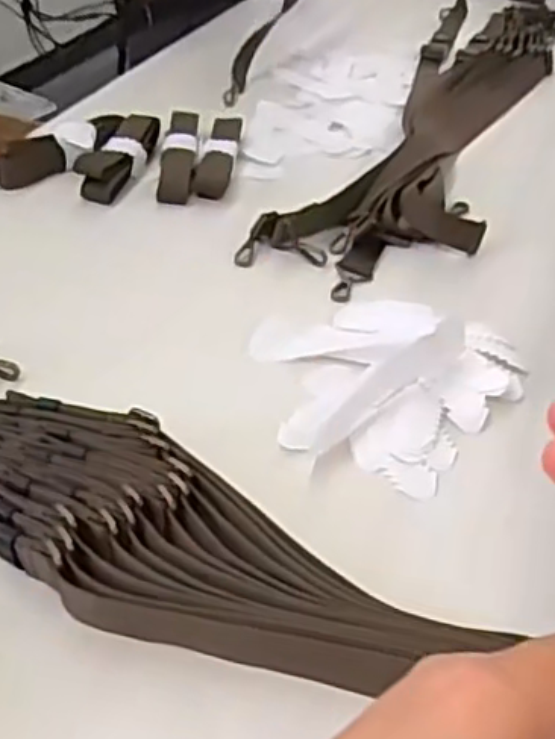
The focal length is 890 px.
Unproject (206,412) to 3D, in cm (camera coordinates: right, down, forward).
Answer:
(-6.0, 3.7, 75.5)

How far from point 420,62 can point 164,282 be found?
76.4 cm

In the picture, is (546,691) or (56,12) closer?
(546,691)

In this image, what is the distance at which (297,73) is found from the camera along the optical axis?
1.401 metres

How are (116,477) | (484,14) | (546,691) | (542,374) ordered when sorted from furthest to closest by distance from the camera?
(484,14), (542,374), (116,477), (546,691)

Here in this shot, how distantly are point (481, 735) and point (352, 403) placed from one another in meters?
0.574

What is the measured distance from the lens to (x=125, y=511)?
61.9cm

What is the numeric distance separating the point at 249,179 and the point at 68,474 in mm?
584

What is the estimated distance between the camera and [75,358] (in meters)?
0.817

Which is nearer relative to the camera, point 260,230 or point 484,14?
point 260,230

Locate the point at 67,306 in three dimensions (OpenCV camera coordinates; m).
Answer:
(-0.210, -0.063, 0.892)

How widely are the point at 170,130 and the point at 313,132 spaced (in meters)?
0.204

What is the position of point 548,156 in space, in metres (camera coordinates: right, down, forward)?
(0.389, -0.305, 1.290)

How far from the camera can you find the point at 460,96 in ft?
4.320

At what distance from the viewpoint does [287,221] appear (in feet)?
3.192

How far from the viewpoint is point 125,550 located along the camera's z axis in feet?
1.959

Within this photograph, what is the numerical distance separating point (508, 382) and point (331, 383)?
0.520 feet

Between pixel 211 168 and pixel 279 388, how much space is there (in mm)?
394

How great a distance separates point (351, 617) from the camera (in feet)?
1.839

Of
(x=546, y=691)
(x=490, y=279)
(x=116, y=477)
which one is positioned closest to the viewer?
(x=546, y=691)

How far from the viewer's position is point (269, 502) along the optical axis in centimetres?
67.8

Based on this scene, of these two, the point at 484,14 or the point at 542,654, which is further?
the point at 484,14

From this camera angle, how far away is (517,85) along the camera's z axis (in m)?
1.378
